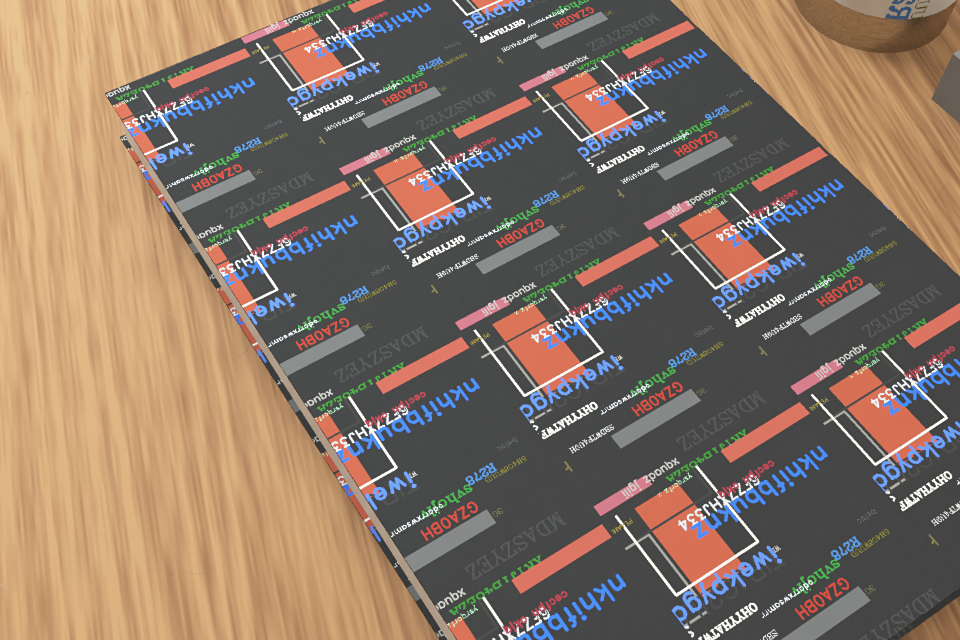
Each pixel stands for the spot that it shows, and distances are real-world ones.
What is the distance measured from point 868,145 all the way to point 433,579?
0.670 feet

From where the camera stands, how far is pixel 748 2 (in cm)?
41.2

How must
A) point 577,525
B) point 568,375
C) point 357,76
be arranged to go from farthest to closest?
point 357,76, point 568,375, point 577,525

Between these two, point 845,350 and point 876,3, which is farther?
point 876,3

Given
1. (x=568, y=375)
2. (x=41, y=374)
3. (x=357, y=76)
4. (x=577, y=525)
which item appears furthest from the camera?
(x=357, y=76)

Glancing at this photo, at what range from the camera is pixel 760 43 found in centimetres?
40.1

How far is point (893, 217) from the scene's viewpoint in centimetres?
33.5

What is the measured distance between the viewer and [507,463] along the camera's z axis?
290 mm

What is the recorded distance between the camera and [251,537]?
30.0cm

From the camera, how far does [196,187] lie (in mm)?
336

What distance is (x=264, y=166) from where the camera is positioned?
340mm

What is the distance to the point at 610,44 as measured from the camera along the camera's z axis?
37.0cm

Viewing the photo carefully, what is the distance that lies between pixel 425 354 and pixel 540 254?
4.5cm

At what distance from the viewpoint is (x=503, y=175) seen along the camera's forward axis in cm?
34.0

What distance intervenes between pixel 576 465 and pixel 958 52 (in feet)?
0.63

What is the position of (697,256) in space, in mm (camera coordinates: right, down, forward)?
(60, -17, 326)

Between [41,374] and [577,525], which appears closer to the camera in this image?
[577,525]

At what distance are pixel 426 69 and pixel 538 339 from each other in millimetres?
102

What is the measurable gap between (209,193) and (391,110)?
2.34 inches

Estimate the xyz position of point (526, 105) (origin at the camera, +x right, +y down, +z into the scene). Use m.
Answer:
(0.014, -0.064, 0.355)

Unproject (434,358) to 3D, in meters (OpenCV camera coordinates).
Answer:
(-0.012, 0.010, 0.306)

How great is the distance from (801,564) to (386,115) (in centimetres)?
17.3

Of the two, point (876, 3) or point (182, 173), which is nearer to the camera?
point (182, 173)
